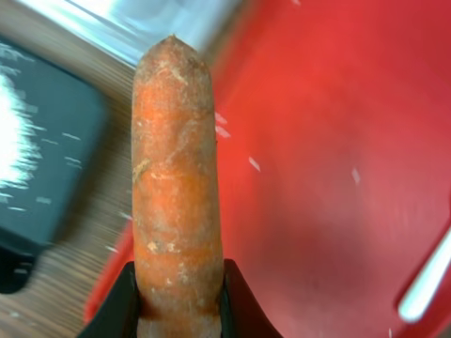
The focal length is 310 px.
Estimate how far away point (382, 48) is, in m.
0.221
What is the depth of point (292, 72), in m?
0.226
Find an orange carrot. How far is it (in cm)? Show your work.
Pixel: (175, 178)
Edge pixels: (132, 189), (217, 185)
Size in pixels = sqrt((217 - 132)^2 + (189 - 185)^2) = 85 px
Real size ≈ 2.2 cm
Distance from the camera = focal length * real size / size in pixels = 310 * 2.2 / 85 = 8.0 cm
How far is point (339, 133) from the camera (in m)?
0.239
